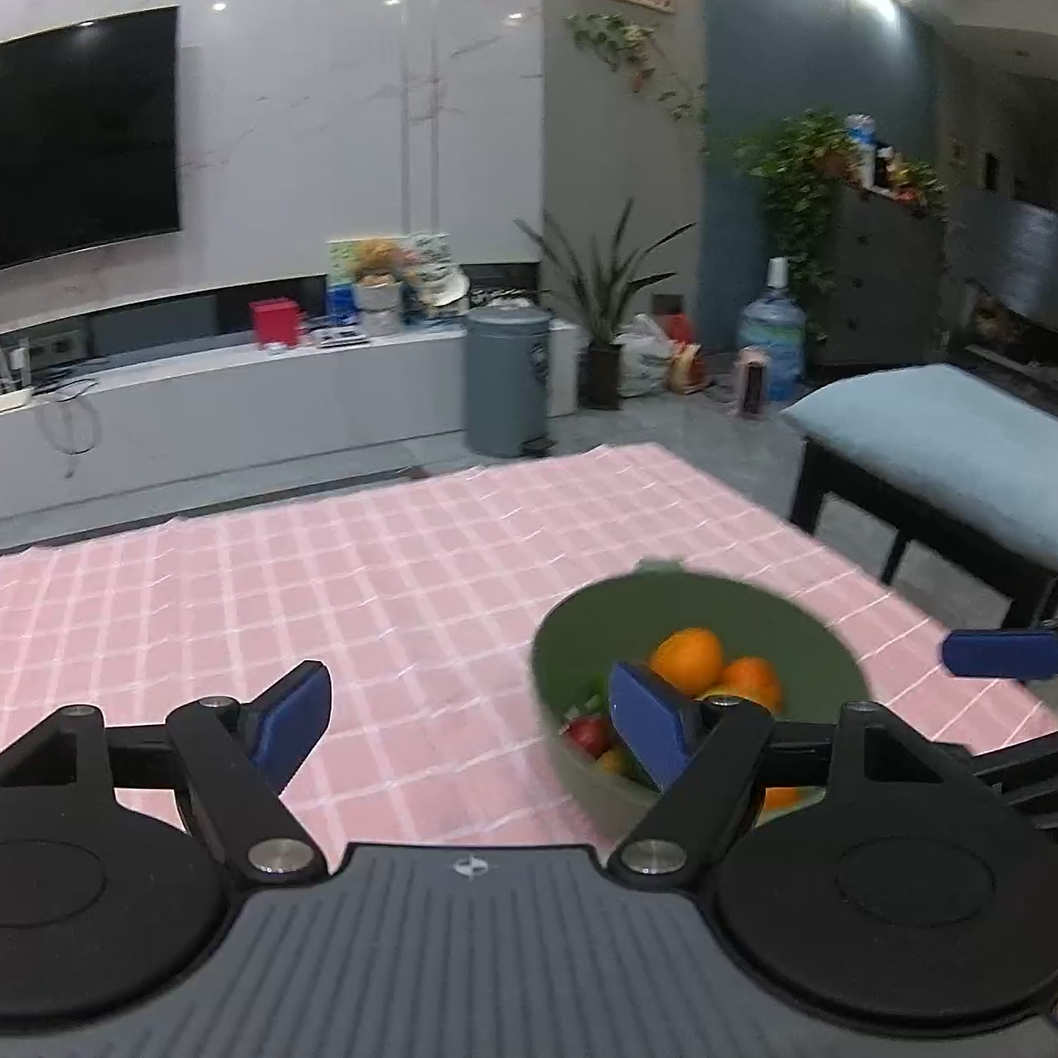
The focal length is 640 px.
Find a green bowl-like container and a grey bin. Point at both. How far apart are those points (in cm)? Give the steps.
Green bowl-like container: pixel (605, 622), depth ~ 38.1 cm
Grey bin: pixel (506, 338), depth ~ 160.6 cm
Gap across the image ~ 53.2 cm
Depth gap = 160.6 - 38.1 = 122.5 cm
Total distance = sqrt(gap across the image**2 + depth gap**2) = sqrt(53.2**2 + 122.5**2) = 133.6 cm
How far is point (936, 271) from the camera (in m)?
2.463
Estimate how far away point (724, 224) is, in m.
2.228
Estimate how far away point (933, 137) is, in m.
2.461
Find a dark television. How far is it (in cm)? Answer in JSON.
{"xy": [34, 146], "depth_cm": 117.5}
